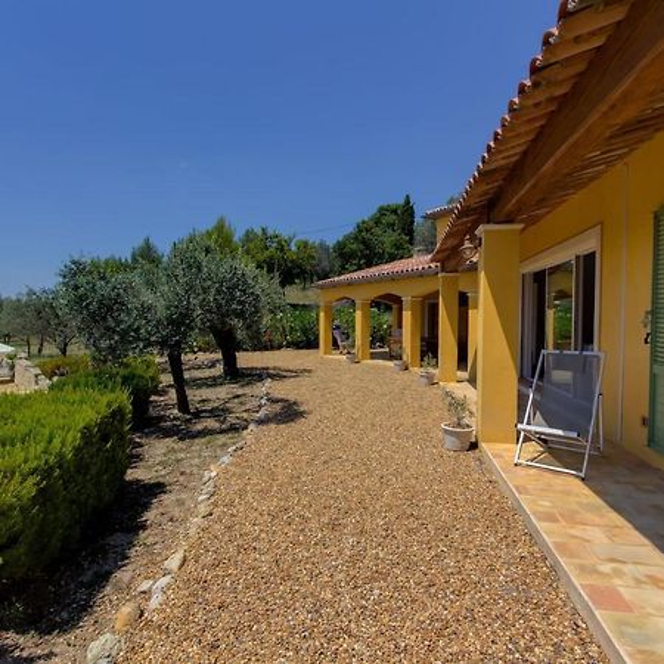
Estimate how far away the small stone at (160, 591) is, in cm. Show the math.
Endpoints: (169, 574), (149, 611)
Real size ≈ 30.3 cm
Size in the image = √((169 - 149)² + (611 - 574)²) = 42 px
Focal length ≈ 470 px
Depth = focal length × real size / size in the image = 470 × 30.3 / 42 = 339.1 cm
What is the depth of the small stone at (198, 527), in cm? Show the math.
Endpoints: (204, 518), (190, 535)
Real size ≈ 20.3 cm
Size in the image = √((204 - 190)² + (535 - 518)²) = 22 px
Depth = focal length × real size / size in the image = 470 × 20.3 / 22 = 433.7 cm
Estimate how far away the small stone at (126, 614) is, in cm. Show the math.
Endpoints: (140, 603), (114, 629)
Real size ≈ 24.4 cm
Size in the image = √((140 - 114)² + (629 - 603)²) = 37 px
Depth = focal length × real size / size in the image = 470 × 24.4 / 37 = 309.9 cm
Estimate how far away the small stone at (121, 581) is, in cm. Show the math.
Endpoints: (110, 592), (131, 570)
Real size ≈ 25.9 cm
Size in the image = √((131 - 110)² + (592 - 570)²) = 30 px
Depth = focal length × real size / size in the image = 470 × 25.9 / 30 = 405.8 cm
